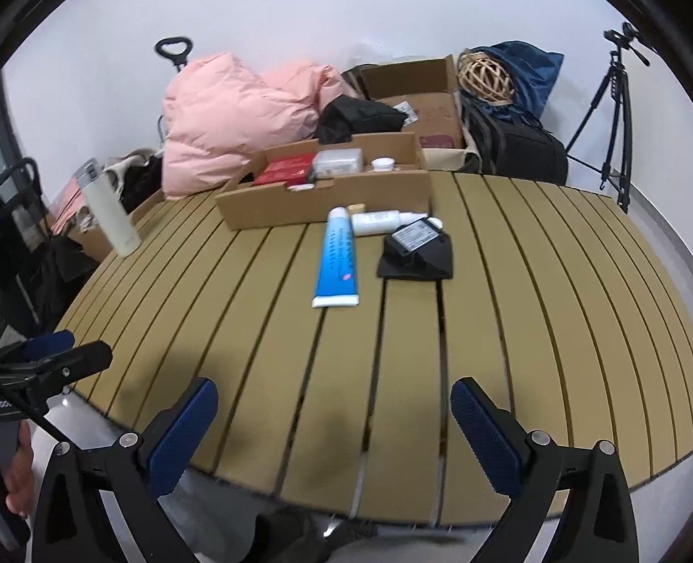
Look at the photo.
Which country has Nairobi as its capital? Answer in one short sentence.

Nairobi is the capital of Kenya.

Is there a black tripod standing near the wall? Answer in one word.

Yes

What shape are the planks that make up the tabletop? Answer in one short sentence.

The planks are long, narrow strips.

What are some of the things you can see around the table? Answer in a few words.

Cardboard boxes, a tube, a bottle, bags and a tripod.

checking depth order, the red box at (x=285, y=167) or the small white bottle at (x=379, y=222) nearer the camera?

The small white bottle is nearer the lens.

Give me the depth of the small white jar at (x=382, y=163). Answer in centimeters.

The depth is 47 cm.

